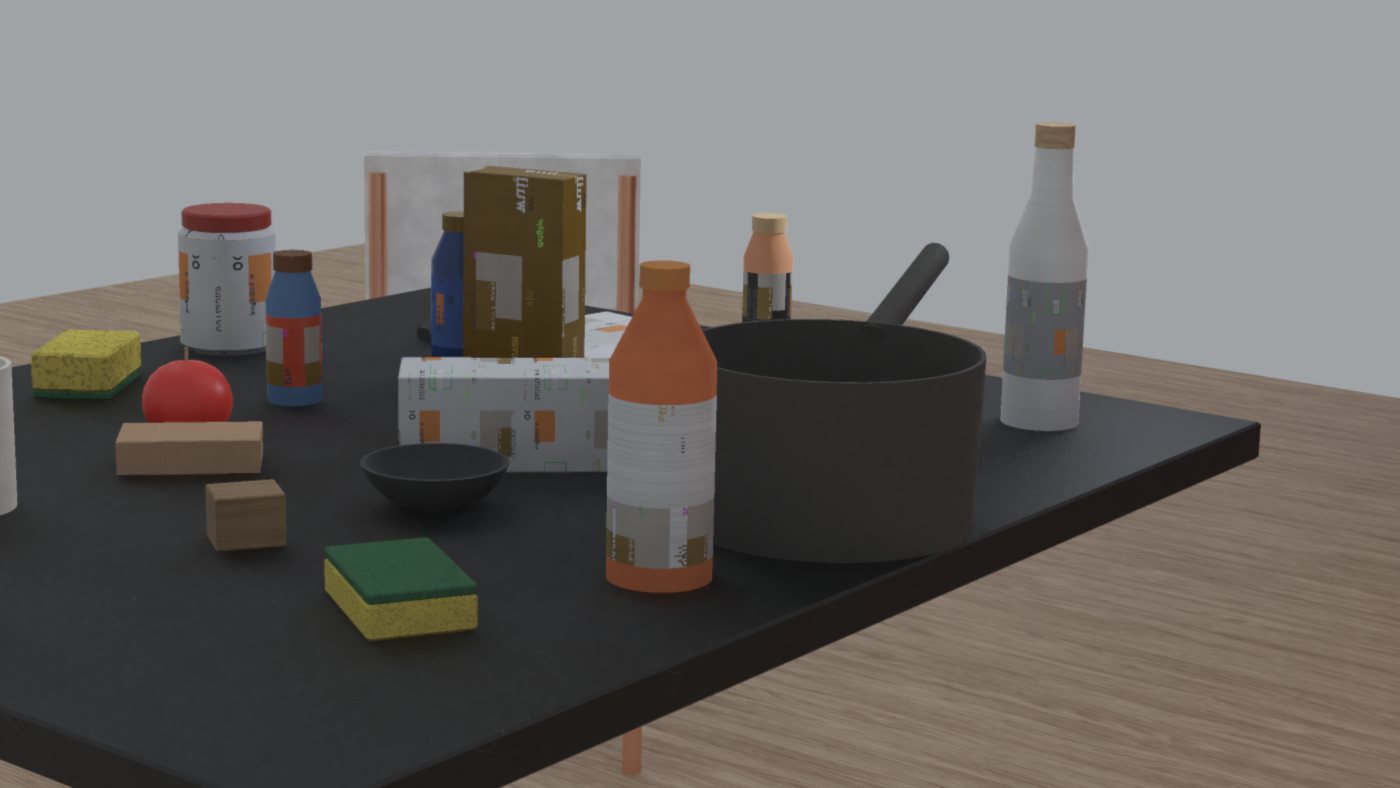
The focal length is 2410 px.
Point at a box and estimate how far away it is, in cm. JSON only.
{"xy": [523, 263], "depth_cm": 190.4}
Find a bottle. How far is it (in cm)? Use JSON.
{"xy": [661, 441], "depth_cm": 140.9}
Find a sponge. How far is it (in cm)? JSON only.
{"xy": [86, 364], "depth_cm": 186.8}
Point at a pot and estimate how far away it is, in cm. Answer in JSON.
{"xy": [847, 437], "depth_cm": 147.6}
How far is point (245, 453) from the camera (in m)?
1.667
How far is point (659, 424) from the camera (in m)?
1.406
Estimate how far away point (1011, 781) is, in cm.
350.5
